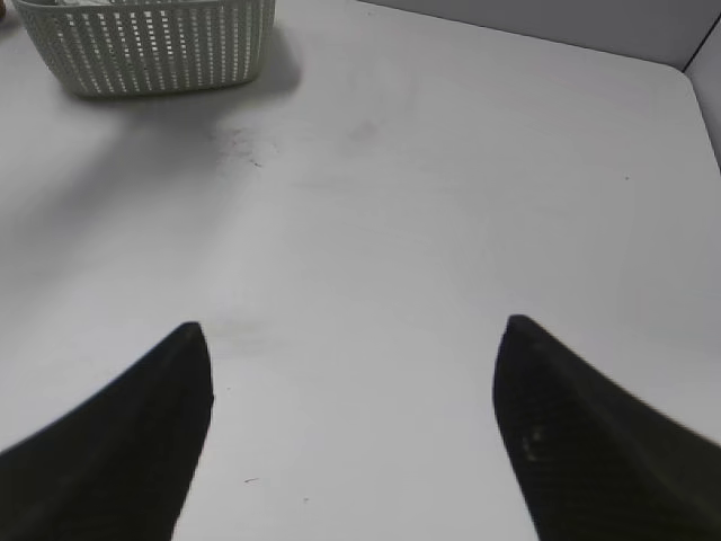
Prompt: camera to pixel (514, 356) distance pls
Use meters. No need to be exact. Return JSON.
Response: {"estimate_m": 0.11}

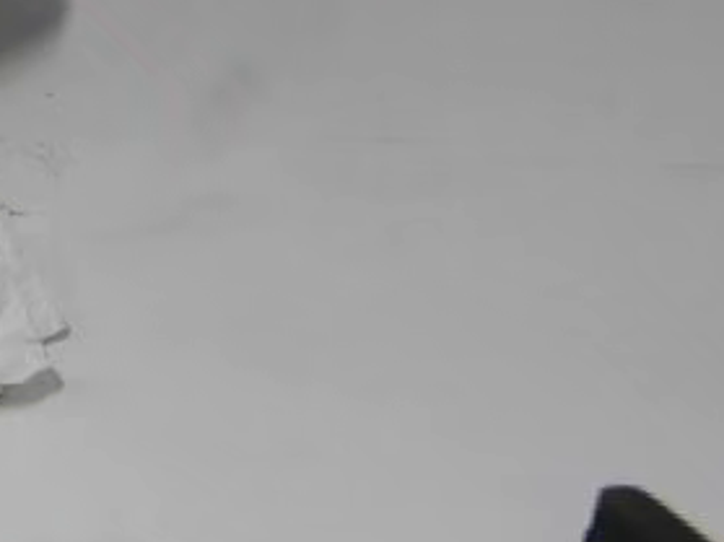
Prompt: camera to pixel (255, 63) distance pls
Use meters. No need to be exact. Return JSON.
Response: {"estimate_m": 0.51}

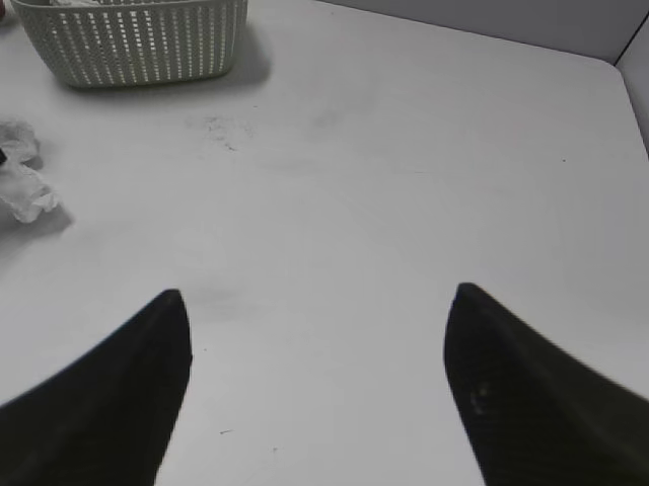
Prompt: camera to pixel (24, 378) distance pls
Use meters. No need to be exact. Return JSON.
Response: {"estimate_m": 0.31}

